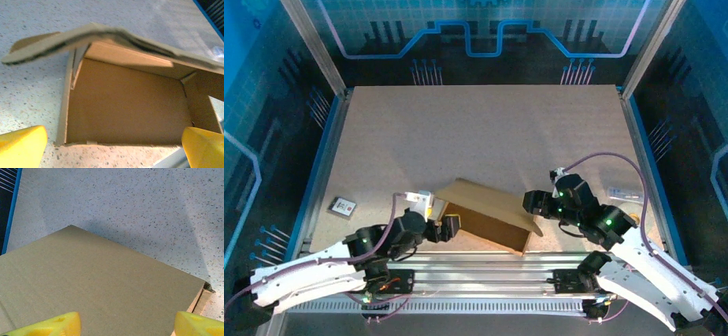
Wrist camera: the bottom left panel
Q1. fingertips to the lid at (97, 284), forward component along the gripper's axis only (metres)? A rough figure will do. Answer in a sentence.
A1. Depth-wise, along the approach, the lid at (97, 284) lies in front of the fingers by 0.08 metres.

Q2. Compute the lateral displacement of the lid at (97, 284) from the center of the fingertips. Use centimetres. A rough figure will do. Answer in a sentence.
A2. Seen from the wrist camera, the lid at (97, 284) is offset from the fingertips by 3 centimetres to the left.

